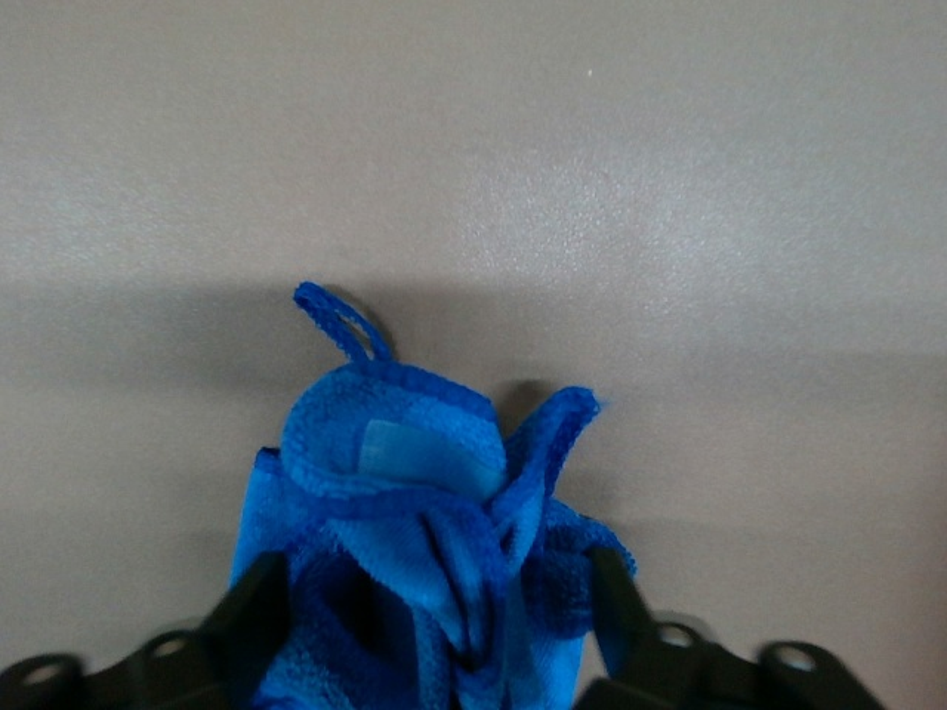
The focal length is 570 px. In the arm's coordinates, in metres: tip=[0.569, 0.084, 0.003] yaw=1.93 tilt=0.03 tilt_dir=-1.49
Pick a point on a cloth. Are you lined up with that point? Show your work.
Cloth: pixel (428, 548)
Where the gripper would land: (439, 565)
Error right in the picture: about 0.002 m
Error up in the picture: about 0.026 m
Picture right, in the arm's axes = (cos(yaw), sin(yaw)) = (cos(1.93), sin(1.93)) = (-0.352, 0.936)
Picture up, in the arm's axes = (-sin(yaw), cos(yaw)) = (-0.936, -0.352)
Move = error right * picture right + error up * picture up = 0.002 * (-0.352, 0.936) + 0.026 * (-0.936, -0.352) = (-0.025, -0.007) m
New position = tip + move = (0.569, 0.084) + (-0.025, -0.007) = (0.544, 0.077) m
Distance to move = sqrt((-0.025)^2 + (-0.007)^2) = 0.026 m
Lined up (within 0.02 m)? 0.026 >= 0.02, so no
